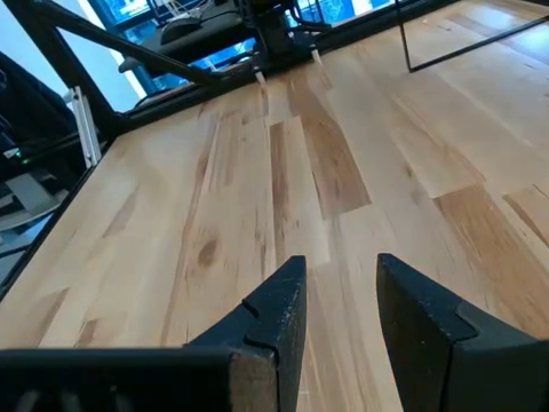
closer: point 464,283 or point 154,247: Point 464,283.
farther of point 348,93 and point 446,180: Point 348,93.
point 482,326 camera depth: 0.062 meters.
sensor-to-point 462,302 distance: 0.072 meters.
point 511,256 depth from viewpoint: 0.216 meters.
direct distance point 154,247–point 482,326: 0.362 meters.
